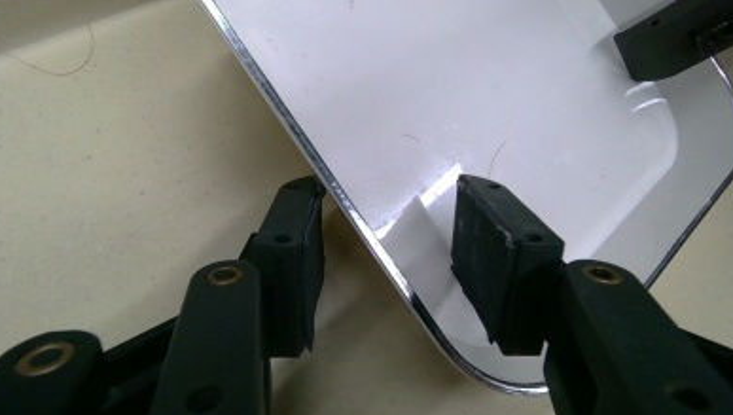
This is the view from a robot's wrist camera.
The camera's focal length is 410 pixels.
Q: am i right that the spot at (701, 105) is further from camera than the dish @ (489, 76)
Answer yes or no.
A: yes
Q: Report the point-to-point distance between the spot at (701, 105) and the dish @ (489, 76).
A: approx. 8.8 centimeters
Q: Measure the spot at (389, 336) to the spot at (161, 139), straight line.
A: approx. 8.1 centimeters
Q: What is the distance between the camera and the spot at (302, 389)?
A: approx. 9.6 centimeters
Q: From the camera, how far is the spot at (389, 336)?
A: approx. 10.6 centimeters
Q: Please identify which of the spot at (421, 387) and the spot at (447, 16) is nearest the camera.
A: the spot at (421, 387)
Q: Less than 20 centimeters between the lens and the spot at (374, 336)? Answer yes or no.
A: yes
